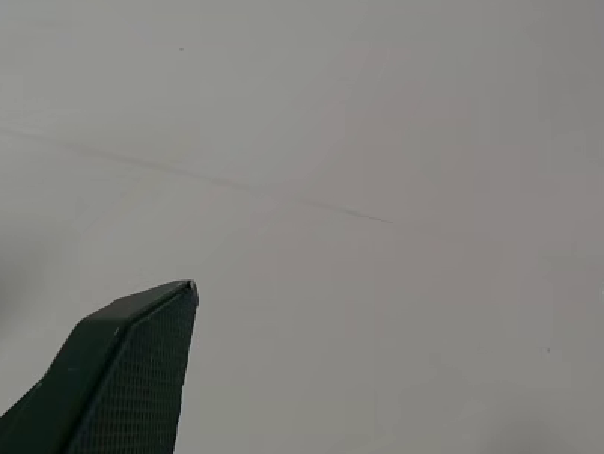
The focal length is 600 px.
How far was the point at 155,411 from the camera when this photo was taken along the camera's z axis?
82 mm

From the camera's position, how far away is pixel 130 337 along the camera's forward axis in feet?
0.247

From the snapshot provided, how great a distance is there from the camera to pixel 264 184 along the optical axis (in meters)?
0.287

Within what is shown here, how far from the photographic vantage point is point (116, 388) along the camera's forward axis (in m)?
0.070

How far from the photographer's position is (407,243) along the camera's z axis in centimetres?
24.4

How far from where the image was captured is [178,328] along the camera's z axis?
3.69 inches

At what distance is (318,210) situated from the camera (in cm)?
26.7
